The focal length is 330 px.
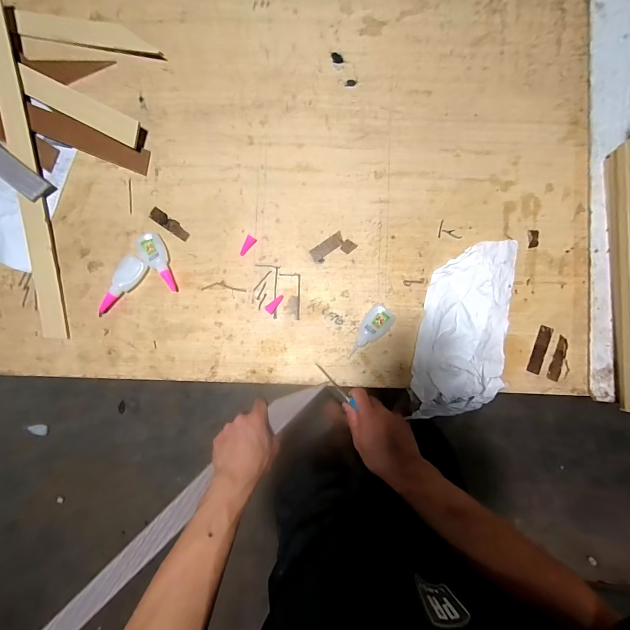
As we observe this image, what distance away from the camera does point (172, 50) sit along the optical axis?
54.3 centimetres

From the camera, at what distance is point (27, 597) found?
4.349ft

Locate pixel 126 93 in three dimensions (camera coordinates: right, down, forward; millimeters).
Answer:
(-314, -368, 548)

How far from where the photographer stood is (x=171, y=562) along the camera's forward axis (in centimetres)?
35.0

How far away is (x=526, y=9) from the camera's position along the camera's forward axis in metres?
0.526

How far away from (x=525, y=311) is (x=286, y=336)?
382mm

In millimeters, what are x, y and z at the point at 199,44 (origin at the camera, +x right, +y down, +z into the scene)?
(-189, -444, 540)

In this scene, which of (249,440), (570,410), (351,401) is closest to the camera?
(249,440)

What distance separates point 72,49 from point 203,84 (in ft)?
0.738

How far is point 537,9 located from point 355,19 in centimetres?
28.7

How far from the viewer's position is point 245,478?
0.422 metres

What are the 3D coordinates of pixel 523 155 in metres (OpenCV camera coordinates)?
(0.335, -0.256, 0.529)

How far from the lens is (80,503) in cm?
135.8

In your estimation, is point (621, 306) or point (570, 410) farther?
point (570, 410)

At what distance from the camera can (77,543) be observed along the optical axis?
1.337 meters

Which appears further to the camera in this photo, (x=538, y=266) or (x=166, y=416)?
(x=166, y=416)

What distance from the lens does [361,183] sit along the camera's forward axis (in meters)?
0.530

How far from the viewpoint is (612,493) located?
1.314 metres

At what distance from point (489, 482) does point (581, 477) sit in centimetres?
37.8

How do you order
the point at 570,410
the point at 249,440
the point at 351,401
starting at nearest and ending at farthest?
the point at 249,440, the point at 351,401, the point at 570,410

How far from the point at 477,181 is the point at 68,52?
70.5 centimetres

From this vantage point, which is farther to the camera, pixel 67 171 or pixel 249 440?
pixel 67 171

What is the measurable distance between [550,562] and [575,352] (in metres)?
0.327
